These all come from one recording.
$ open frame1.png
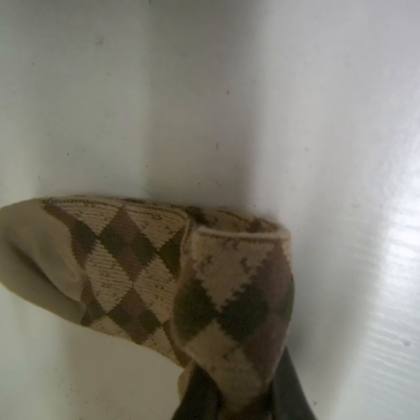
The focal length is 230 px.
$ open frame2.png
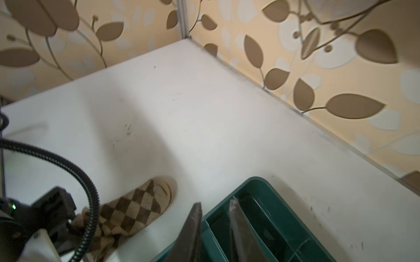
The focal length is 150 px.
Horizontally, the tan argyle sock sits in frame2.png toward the left.
